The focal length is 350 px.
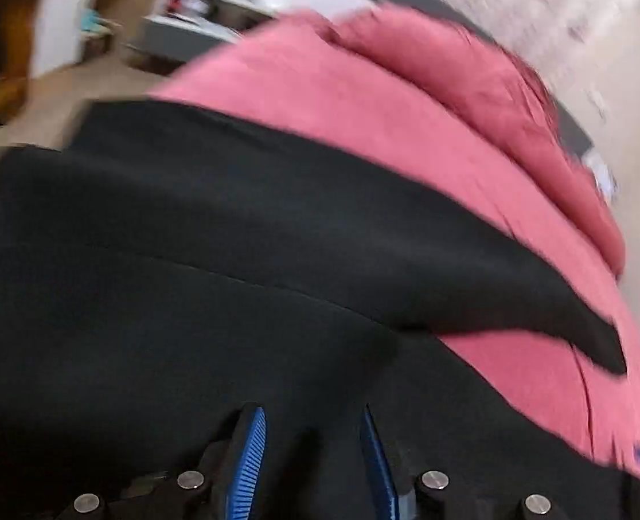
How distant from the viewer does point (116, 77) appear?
1237 millimetres

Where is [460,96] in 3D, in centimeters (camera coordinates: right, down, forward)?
(46.8, -57.1, 104.1)

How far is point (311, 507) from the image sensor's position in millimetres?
121

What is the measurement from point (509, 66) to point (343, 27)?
73.9 cm

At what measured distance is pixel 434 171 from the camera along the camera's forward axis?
516 mm

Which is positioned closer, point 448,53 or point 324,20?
point 448,53

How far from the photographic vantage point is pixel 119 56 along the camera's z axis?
4.564ft

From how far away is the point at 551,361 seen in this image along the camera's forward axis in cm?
32.7

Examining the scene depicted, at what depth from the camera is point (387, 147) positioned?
481mm

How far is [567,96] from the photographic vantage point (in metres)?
1.675

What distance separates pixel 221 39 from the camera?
50.95 inches

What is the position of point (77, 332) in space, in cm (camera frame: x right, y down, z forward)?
(-9.5, 2.5, 11.3)

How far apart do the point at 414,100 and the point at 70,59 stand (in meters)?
1.401

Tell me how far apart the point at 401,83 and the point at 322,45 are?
250mm

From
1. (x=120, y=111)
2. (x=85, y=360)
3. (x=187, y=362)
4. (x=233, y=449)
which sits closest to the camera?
(x=233, y=449)

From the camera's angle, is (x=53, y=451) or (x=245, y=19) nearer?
(x=53, y=451)

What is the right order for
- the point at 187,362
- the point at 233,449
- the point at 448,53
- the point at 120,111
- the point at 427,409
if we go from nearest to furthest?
the point at 233,449
the point at 187,362
the point at 427,409
the point at 120,111
the point at 448,53

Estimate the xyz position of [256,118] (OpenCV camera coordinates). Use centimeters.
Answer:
(-7.1, -16.4, 37.9)

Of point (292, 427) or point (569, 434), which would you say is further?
point (569, 434)

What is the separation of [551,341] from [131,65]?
1.893m

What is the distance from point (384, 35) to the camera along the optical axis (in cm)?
93.1

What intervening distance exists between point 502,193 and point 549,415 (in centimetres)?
53.3

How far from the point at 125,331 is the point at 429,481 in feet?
0.398
